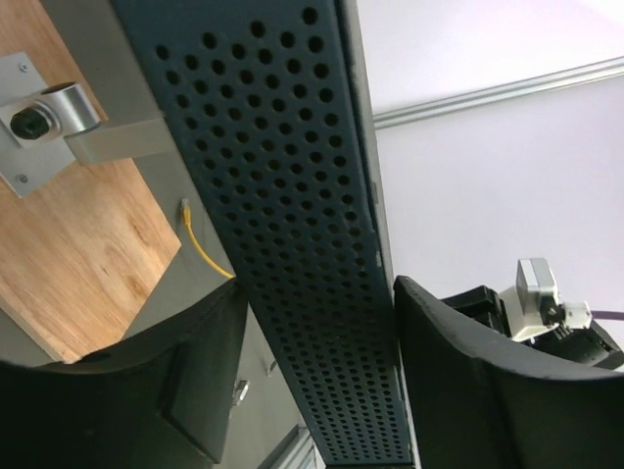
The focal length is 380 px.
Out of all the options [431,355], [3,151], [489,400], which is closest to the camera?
[489,400]

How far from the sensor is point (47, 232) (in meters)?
0.345

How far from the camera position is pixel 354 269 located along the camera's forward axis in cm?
10.5

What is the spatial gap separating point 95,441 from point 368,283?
7.3 centimetres

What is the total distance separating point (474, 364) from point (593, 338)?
1.272 ft

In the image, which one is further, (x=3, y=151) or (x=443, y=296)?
(x=443, y=296)

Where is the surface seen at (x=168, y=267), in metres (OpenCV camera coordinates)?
(-0.193, 0.044, 0.518)

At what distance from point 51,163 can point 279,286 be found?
348mm

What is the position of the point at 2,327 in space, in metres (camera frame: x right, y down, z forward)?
(-0.247, 0.074, 0.304)

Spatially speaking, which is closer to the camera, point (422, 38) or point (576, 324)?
point (576, 324)

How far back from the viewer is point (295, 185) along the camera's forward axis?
0.091 metres

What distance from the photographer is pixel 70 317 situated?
0.353 meters

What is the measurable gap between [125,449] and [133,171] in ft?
1.511

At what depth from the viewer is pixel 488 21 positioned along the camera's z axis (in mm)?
781

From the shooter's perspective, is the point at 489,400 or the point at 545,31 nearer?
the point at 489,400

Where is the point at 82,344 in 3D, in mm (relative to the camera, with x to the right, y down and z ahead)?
(-217, 105, 362)

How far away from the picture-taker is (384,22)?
79.8cm

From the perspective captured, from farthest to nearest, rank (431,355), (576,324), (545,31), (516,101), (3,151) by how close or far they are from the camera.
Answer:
(516,101), (545,31), (576,324), (3,151), (431,355)

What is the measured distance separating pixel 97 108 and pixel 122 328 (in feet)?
0.804

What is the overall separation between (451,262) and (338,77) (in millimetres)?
890

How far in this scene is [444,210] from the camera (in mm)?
914

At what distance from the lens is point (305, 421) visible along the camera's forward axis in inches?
6.28

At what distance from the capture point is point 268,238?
102 mm
